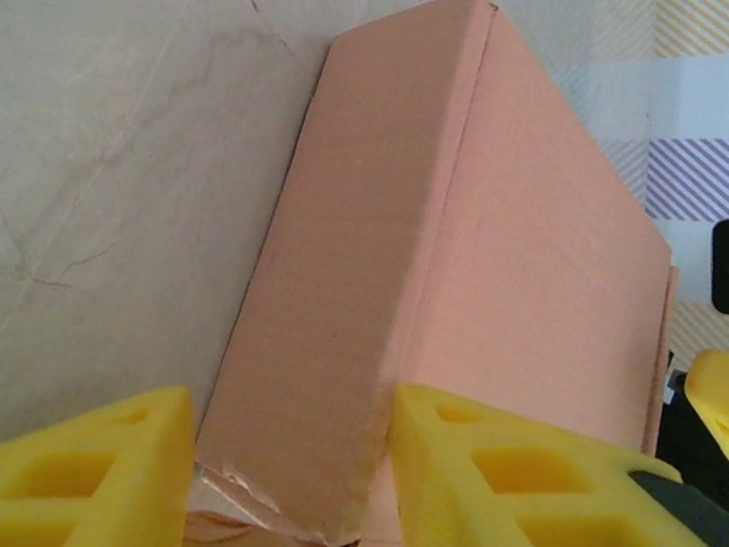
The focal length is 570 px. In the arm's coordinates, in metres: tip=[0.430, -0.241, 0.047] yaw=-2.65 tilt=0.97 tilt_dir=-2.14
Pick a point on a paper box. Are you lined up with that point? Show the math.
Paper box: pixel (459, 245)
Spot straight below the gripper: (289, 415)
Gap right in the image ≈ 0.030 m
Gap up in the image ≈ 0.026 m
Image right, in the arm's axes = (cos(yaw), sin(yaw)) = (cos(-2.65), sin(-2.65)) = (-0.882, -0.472)
Image up, in the arm's axes = (-sin(yaw), cos(yaw)) = (0.472, -0.882)
Move = gap right × image right + gap up × image up = 0.030 × (-0.882, -0.472) + 0.026 × (0.472, -0.882) = (-0.014, -0.037) m
Goal = tip + move = (0.430, -0.241) + (-0.014, -0.037) = (0.416, -0.278) m
Length of the move = √((-0.014)² + (-0.037)²) = 0.040 m
Lined up (within 0.02 m)? 0.040 ≥ 0.02, so no
